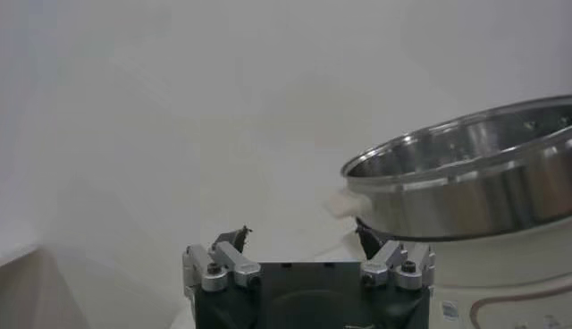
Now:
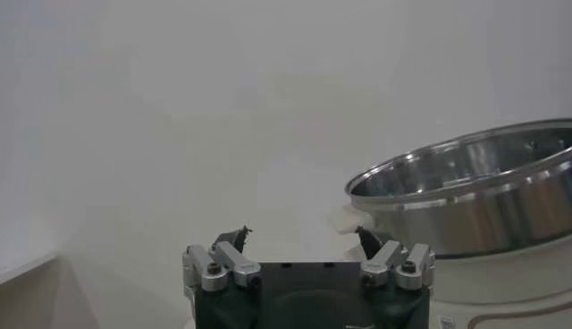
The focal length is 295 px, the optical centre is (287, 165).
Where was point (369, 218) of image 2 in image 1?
[367, 201]
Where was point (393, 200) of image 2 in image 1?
[392, 181]
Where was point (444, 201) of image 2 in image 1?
[445, 180]
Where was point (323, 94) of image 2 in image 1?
[318, 76]
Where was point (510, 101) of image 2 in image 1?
[509, 82]
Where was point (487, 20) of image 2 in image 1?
out of view
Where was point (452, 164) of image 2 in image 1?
[452, 145]
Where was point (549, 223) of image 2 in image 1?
[554, 201]
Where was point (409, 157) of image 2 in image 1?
[407, 139]
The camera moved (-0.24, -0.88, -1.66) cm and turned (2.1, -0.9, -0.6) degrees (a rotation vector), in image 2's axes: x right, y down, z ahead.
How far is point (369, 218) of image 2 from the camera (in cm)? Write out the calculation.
Match in image 1: (367, 201)
Lens distortion: small
With the camera's turn undone = (367, 201) rotated by (-2.1, 0.9, 0.6) degrees = (372, 213)
Disparity in y = 213 - 218 = -5 px, too small to triangulate
Depth ≈ 34.8 cm
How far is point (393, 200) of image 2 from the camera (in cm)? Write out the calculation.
Match in image 1: (392, 181)
Lens distortion: small
With the camera's turn undone = (392, 181) rotated by (-2.1, 0.9, 0.6) degrees = (397, 193)
Disparity in y = 193 - 200 = -7 px, too small to triangulate
Depth ≈ 30.2 cm
